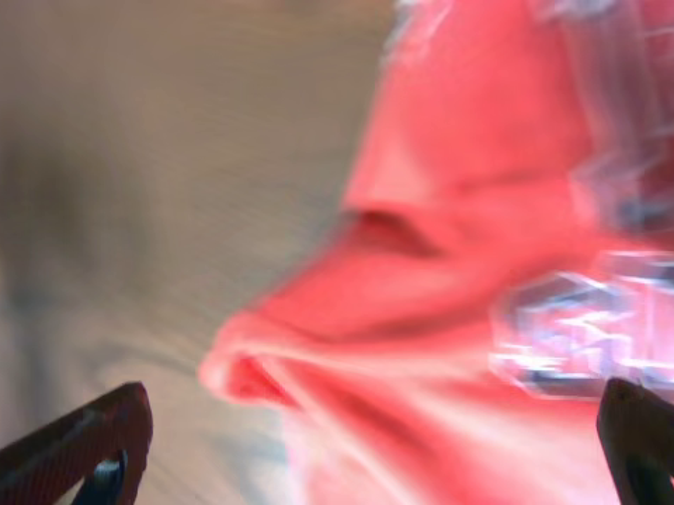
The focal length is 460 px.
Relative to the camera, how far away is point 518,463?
172 millimetres

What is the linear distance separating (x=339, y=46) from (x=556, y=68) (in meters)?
0.086

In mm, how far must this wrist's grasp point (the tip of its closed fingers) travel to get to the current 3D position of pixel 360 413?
107

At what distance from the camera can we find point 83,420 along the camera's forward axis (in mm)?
79

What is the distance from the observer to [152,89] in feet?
0.780

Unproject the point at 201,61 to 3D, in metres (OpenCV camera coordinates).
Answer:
(-0.064, -0.092, 0.221)

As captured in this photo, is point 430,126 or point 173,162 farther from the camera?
point 173,162

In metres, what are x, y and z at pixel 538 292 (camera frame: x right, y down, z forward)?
(0.072, 0.014, 0.158)

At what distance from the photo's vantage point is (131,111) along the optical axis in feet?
0.808

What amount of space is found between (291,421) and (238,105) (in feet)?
0.500

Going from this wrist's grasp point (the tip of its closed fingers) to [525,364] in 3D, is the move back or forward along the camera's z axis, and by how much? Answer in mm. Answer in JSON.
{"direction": "forward", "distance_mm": 67}

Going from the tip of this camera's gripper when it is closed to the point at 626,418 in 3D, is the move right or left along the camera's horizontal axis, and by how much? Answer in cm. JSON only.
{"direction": "right", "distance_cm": 4.8}

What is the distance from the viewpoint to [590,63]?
0.479 ft

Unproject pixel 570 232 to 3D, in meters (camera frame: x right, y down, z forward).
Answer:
(0.081, -0.007, 0.151)

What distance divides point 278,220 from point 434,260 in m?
0.077

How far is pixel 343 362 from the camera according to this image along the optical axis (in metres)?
0.190

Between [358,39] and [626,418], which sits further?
[358,39]

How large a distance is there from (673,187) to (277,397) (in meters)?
0.176

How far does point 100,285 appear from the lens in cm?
27.5

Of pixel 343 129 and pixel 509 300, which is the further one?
pixel 343 129

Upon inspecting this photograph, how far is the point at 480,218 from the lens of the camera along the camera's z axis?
16.6 centimetres

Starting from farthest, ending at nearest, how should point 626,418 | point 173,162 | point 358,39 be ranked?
point 173,162 → point 358,39 → point 626,418

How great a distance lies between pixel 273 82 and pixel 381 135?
5.9cm

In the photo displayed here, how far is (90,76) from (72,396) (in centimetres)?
19.6

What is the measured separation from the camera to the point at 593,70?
146 mm

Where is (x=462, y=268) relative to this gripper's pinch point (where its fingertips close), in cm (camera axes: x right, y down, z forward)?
(4.1, -2.8, 7.6)

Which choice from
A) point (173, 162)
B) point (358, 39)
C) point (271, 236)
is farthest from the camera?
point (173, 162)
